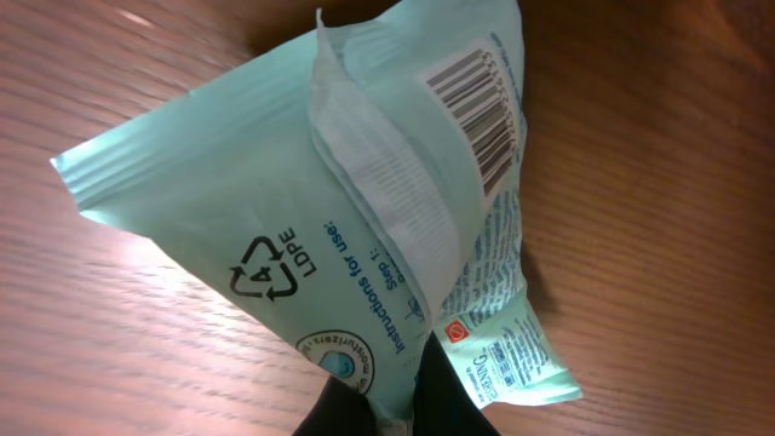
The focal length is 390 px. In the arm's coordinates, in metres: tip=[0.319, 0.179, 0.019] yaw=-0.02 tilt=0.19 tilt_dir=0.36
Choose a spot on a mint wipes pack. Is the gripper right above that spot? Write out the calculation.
Mint wipes pack: at (316, 179)
Going straight down, the gripper lands at: (366, 295)
Error right in the picture ≈ -0.014 m
Error up in the picture ≈ 0.045 m
Picture right, in the arm's axes = (cos(yaw), sin(yaw)) = (cos(-0.02), sin(-0.02)) = (1.000, -0.020)
Picture up, in the arm's axes = (-sin(yaw), cos(yaw)) = (0.020, 1.000)
Move = error right × picture right + error up × picture up = -0.014 × (1.000, -0.020) + 0.045 × (0.020, 1.000) = (-0.013, 0.045) m
New position = tip + move = (0.319, 0.179) + (-0.013, 0.045) = (0.306, 0.224) m
Distance to move = √((-0.013)² + 0.045²) = 0.047 m
Lined up (within 0.02 m)? 0.047 ≥ 0.02, so no
